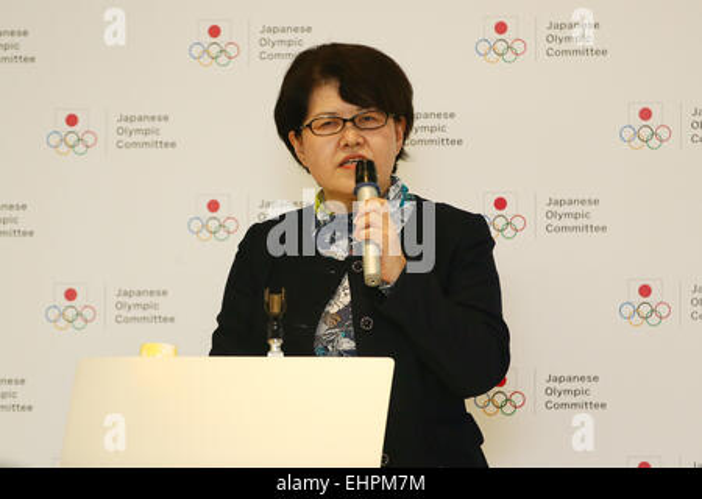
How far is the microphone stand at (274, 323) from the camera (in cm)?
449.6
